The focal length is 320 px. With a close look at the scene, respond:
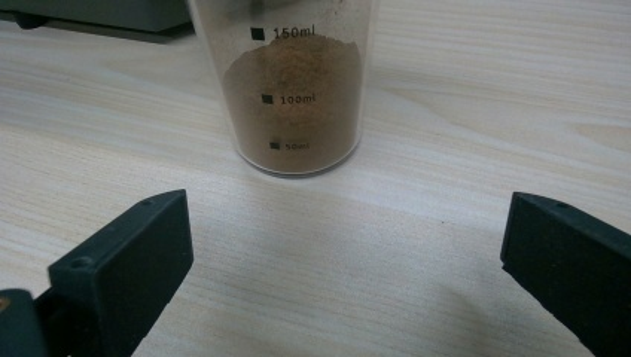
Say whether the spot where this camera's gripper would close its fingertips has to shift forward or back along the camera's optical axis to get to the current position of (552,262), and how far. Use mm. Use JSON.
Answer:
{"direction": "back", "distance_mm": 38}

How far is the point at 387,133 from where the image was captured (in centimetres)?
16.1

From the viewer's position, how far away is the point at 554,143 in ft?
0.51

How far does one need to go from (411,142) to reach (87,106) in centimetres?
17.2

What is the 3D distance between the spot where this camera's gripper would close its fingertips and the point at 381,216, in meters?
0.03

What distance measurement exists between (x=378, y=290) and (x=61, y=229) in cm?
12.7

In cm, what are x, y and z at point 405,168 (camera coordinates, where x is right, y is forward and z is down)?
(4.2, 14.8, -0.5)

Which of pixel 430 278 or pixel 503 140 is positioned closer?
pixel 430 278

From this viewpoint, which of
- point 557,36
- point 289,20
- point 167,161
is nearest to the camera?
point 289,20

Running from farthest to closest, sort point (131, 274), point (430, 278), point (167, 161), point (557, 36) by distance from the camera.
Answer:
point (557, 36), point (167, 161), point (430, 278), point (131, 274)

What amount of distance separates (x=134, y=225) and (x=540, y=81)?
217mm

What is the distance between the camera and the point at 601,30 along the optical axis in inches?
8.57

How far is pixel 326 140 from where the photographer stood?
0.13 metres

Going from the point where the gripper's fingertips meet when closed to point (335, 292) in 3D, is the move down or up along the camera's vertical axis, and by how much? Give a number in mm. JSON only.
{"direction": "down", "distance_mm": 32}

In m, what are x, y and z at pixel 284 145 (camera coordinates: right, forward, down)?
(-0.012, 0.129, -0.014)

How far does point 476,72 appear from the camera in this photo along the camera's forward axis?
191mm

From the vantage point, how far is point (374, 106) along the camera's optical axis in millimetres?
173

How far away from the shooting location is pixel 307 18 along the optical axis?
0.09m

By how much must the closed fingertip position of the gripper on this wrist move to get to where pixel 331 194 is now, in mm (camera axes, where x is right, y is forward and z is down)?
(-2, 27, -2)

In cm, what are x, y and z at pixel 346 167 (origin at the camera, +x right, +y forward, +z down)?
(1.5, 14.8, -0.6)

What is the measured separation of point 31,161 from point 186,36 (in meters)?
0.12

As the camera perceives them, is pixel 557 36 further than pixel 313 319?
Yes

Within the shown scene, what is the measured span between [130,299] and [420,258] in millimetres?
97

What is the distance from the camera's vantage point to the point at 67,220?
0.13 meters

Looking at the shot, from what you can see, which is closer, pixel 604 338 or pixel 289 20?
pixel 604 338

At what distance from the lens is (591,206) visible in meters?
0.14

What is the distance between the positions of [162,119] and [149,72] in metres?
0.05
